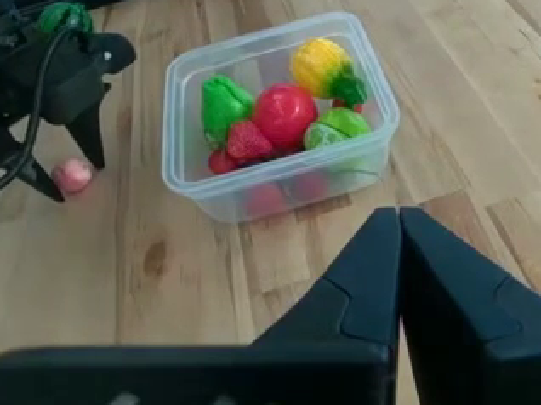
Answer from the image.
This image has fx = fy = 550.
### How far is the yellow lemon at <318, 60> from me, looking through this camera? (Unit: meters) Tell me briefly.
0.454 metres from the camera.

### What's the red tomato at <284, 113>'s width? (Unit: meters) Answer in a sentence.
My estimate is 0.047 metres.

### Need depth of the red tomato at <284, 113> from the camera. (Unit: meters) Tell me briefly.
Somewhere near 0.431 metres.

